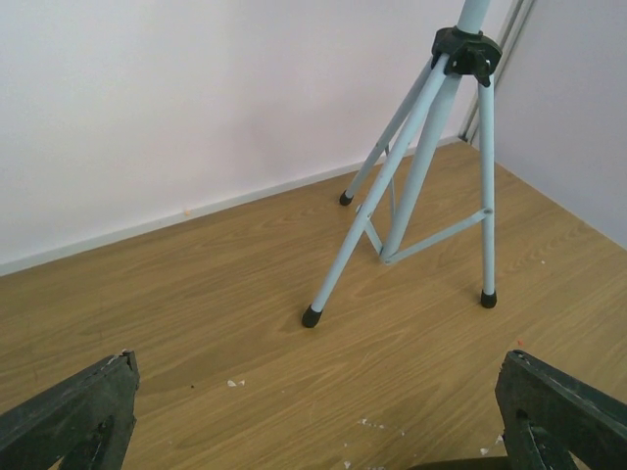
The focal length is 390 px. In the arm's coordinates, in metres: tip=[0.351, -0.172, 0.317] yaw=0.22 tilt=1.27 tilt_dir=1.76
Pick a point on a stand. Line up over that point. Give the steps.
Stand: pixel (462, 53)
Going straight down, the gripper lands: below the image
Error right in the image ≈ 0.123 m
Error up in the image ≈ 0.282 m
Image right, in the arm's axes = (cos(yaw), sin(yaw)) = (cos(0.22), sin(0.22)) = (0.976, 0.218)
Image up, in the arm's axes = (-sin(yaw), cos(yaw)) = (-0.218, 0.976)
Move = error right × image right + error up × image up = 0.123 × (0.976, 0.218) + 0.282 × (-0.218, 0.976) = (0.059, 0.302) m
New position = tip + move = (0.351, -0.172) + (0.059, 0.302) = (0.410, 0.130) m
Distance to move = √(0.059² + 0.302²) = 0.308 m
Lined up to begin with (within 0.02 m)? 0.308 ≥ 0.02, so no
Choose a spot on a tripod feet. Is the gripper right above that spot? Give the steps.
Tripod feet: pixel (310, 320)
Going straight down, the gripper lands: below the image
Error right in the image ≈ 0.026 m
Error up in the image ≈ 0.216 m
Image right, in the arm's axes = (cos(yaw), sin(yaw)) = (cos(0.22), sin(0.22)) = (0.976, 0.218)
Image up, in the arm's axes = (-sin(yaw), cos(yaw)) = (-0.218, 0.976)
Move = error right × image right + error up × image up = 0.026 × (0.976, 0.218) + 0.216 × (-0.218, 0.976) = (-0.022, 0.216) m
New position = tip + move = (0.351, -0.172) + (-0.022, 0.216) = (0.329, 0.044) m
Distance to move = √((-0.022)² + 0.216²) = 0.217 m
Lined up (within 0.02 m)? 0.217 ≥ 0.02, so no
